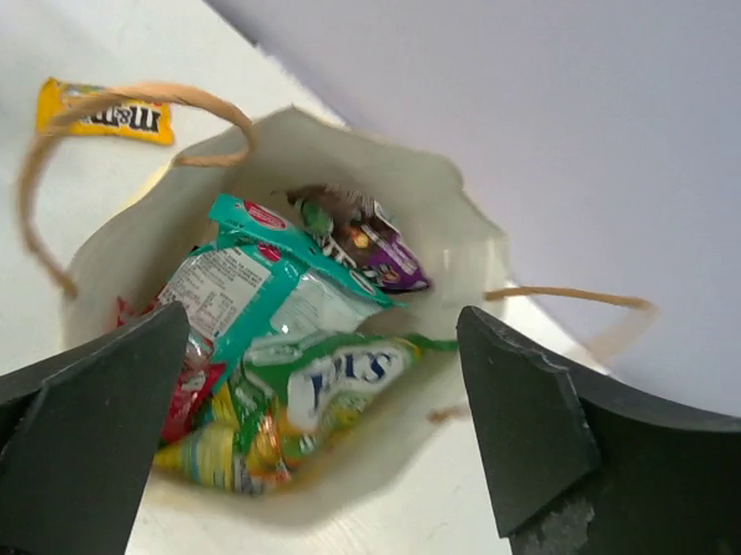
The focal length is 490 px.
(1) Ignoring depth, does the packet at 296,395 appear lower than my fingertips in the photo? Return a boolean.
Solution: True.
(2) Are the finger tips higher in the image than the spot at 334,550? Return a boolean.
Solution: True.
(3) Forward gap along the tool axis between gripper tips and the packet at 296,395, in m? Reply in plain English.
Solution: The approach depth from the fingertips to the packet at 296,395 is about 0.015 metres.
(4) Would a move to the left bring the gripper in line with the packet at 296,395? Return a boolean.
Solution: True
